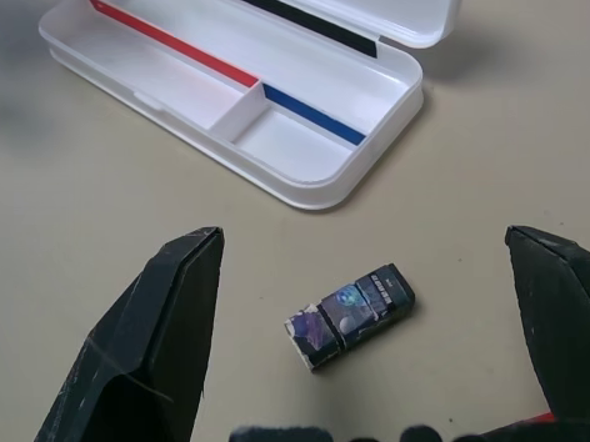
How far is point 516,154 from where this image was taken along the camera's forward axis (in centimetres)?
19.8

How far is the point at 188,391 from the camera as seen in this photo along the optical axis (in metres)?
0.095

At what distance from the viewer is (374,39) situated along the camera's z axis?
0.232 metres

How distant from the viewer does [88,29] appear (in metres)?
0.282

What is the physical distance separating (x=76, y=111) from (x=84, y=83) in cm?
2.2

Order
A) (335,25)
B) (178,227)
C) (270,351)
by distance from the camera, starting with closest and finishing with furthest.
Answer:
1. (270,351)
2. (178,227)
3. (335,25)

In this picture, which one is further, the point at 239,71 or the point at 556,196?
the point at 239,71

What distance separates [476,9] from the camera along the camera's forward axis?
245 mm

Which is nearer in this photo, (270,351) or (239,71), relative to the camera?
(270,351)

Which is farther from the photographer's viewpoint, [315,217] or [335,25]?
[335,25]

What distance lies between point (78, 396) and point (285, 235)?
0.426 feet

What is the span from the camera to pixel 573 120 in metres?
0.201

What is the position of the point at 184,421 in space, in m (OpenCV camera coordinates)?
(-0.020, 0.037, 0.092)

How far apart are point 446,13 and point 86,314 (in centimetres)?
19.2

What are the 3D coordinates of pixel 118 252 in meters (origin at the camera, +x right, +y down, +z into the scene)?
(-0.071, 0.013, 0.203)

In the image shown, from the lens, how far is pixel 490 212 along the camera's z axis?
0.186m

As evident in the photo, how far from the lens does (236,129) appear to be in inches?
8.85

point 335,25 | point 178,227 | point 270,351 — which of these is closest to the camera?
point 270,351

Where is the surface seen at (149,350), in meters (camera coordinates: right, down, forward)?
(-0.023, 0.021, 0.080)

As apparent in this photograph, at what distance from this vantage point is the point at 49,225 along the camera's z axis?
0.712 ft

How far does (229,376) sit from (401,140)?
0.120 m

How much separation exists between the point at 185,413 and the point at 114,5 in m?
0.256

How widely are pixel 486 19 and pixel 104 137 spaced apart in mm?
197
